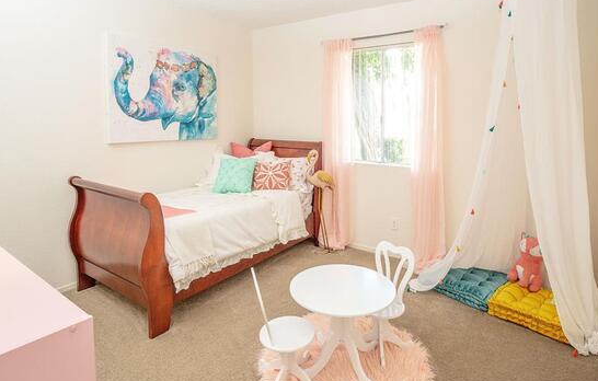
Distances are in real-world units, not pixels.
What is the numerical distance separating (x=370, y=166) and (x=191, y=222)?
1.94 metres

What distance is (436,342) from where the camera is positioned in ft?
7.75

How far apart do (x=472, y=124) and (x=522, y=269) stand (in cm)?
123

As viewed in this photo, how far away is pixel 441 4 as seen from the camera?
3297mm

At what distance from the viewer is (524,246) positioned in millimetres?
2820

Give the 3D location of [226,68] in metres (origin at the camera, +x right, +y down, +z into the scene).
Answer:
(-0.81, -1.36, 4.31)

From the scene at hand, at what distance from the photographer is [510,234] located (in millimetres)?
2969

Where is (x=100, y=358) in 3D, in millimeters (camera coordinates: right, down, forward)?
(-1128, 954, 2230)

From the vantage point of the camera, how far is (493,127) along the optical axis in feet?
8.55

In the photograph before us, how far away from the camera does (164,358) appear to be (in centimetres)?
223

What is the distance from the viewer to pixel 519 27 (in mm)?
2315

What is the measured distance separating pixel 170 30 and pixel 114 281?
7.64 feet

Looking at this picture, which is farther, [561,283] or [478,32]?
[478,32]

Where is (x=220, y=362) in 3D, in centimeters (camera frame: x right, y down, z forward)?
(-44, 96, 219)

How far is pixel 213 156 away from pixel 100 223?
63.3 inches

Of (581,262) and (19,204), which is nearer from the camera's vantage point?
(581,262)

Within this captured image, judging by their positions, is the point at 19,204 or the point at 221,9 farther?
the point at 221,9

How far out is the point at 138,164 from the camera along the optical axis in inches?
138

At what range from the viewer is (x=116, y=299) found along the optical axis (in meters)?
2.94

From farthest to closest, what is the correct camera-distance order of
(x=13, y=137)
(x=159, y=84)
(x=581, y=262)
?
(x=159, y=84) > (x=13, y=137) > (x=581, y=262)

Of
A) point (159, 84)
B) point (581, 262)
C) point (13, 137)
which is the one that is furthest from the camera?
point (159, 84)

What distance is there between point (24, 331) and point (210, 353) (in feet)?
4.61

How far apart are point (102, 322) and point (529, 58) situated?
3179 millimetres
